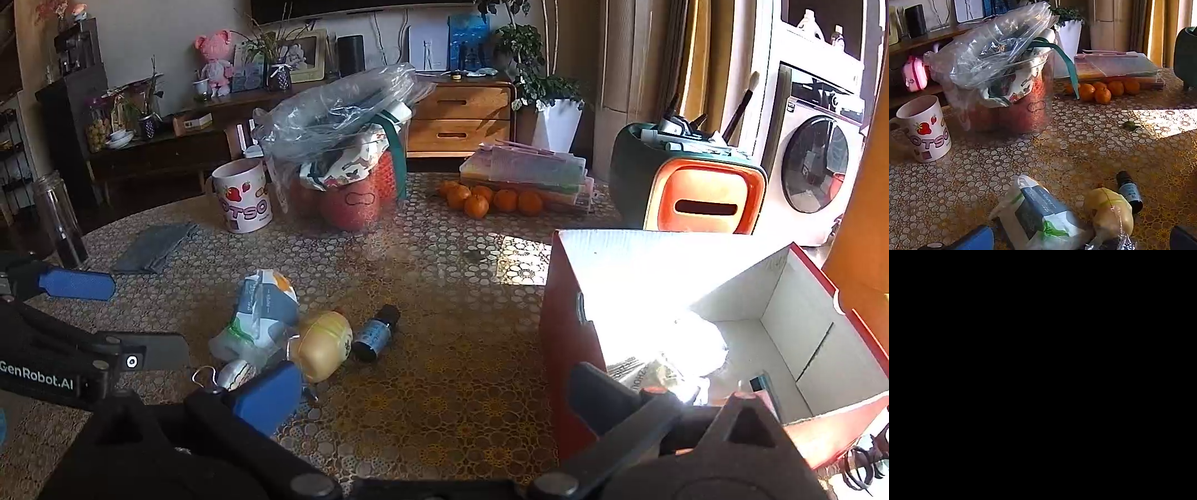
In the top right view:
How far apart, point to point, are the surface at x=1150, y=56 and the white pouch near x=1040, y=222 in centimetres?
165.6 cm
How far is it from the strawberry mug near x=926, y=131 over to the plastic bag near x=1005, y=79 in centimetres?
15.8 cm
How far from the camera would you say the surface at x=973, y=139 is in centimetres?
51.2 cm
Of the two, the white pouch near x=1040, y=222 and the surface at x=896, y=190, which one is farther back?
the surface at x=896, y=190
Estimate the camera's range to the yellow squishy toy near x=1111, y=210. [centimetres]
27.2 cm
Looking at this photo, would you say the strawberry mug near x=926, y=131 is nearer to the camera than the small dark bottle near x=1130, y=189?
no
